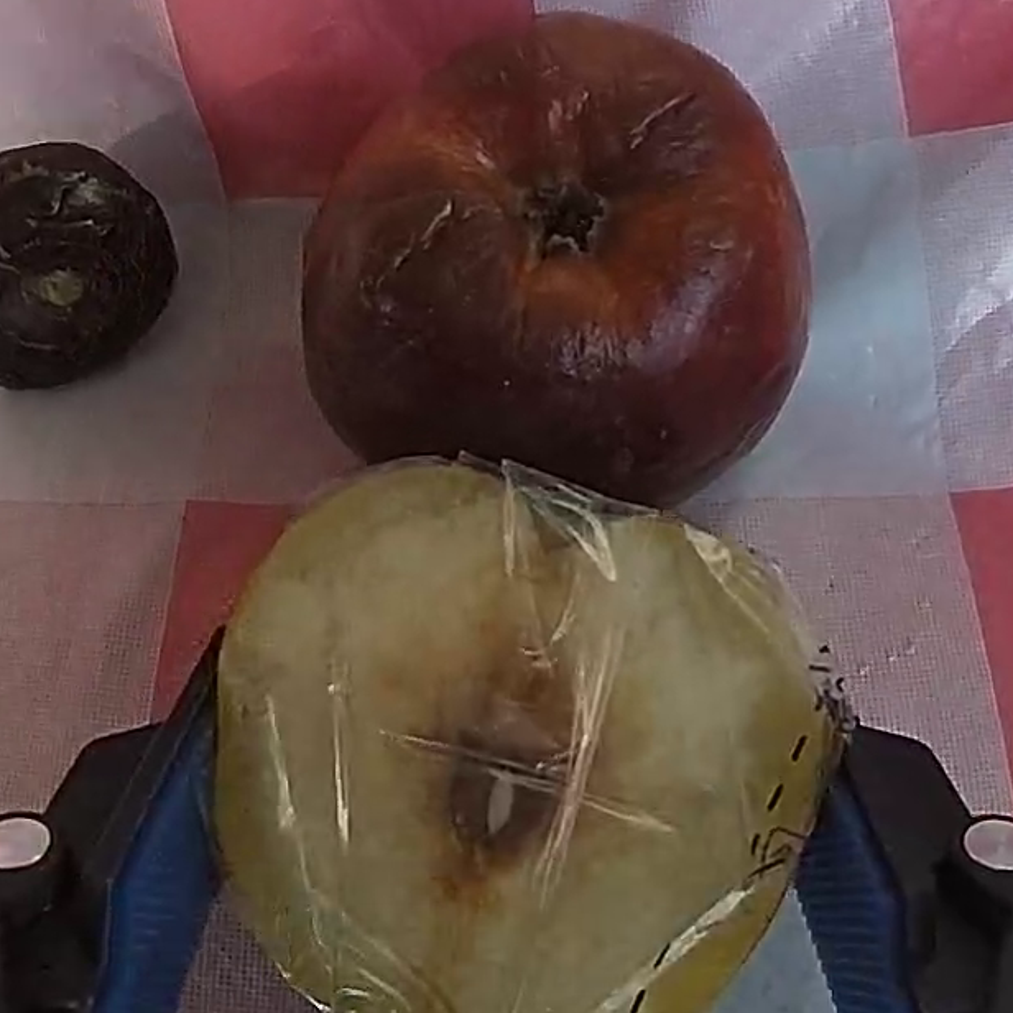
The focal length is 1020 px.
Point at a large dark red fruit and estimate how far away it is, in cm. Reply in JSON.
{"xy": [558, 260], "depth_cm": 10.5}
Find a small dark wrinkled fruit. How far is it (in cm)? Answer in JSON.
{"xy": [46, 252], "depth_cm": 14.1}
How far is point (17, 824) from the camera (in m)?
0.08
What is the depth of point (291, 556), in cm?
10.1
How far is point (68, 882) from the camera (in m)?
0.07
